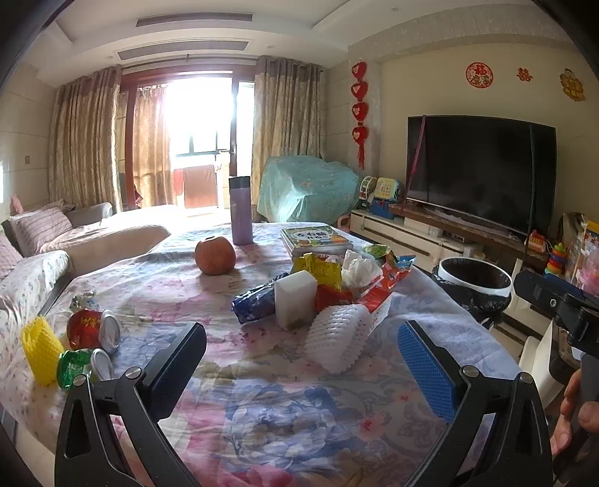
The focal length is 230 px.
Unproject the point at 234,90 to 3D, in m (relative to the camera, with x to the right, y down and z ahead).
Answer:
(-0.830, -2.022, 2.259)

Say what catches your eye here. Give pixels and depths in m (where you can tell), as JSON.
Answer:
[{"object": "yellow packet", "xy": [318, 268], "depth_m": 0.386}, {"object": "black bag", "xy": [474, 283]}, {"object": "white foam fruit net", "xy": [339, 343]}, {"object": "purple flask", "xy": [240, 211], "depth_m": 0.711}, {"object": "yellow net", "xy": [41, 350]}, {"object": "white block", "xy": [296, 300], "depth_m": 0.356}]

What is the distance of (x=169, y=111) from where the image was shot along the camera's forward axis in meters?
2.556

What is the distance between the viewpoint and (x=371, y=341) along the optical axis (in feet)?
1.134

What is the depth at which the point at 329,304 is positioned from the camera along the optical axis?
0.363 meters

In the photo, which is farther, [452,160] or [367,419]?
[452,160]

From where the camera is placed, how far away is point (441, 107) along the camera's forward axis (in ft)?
4.451

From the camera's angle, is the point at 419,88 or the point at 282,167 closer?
the point at 419,88

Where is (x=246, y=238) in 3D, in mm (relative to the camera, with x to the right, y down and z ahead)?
(-180, -58, 743)

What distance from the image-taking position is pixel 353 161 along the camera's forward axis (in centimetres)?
232.1

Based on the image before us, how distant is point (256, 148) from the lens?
2.480 meters

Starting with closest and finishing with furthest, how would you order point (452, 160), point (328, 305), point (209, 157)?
point (328, 305) → point (452, 160) → point (209, 157)

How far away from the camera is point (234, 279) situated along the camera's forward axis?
0.526 metres

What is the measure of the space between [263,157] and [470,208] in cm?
220.0

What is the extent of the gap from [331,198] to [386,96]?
1243mm

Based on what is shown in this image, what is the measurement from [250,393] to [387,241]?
1789 mm

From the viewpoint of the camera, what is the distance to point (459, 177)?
1293 mm

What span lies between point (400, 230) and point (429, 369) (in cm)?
181.4
